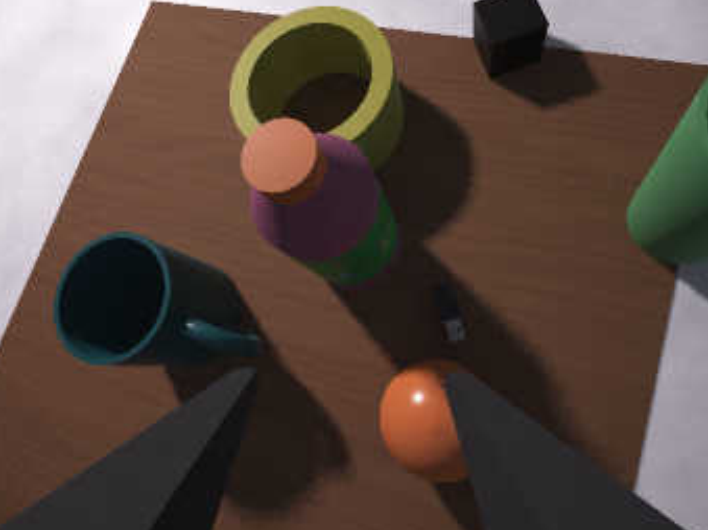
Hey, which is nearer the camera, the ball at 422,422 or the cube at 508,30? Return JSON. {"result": "ball"}
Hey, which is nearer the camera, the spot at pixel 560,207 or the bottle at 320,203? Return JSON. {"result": "bottle at 320,203"}
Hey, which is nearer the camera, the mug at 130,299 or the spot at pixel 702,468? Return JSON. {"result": "spot at pixel 702,468"}
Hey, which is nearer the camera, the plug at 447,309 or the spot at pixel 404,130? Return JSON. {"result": "plug at 447,309"}
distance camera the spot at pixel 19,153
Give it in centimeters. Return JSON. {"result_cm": 37.1}
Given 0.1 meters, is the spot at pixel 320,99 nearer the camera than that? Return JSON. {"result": false}
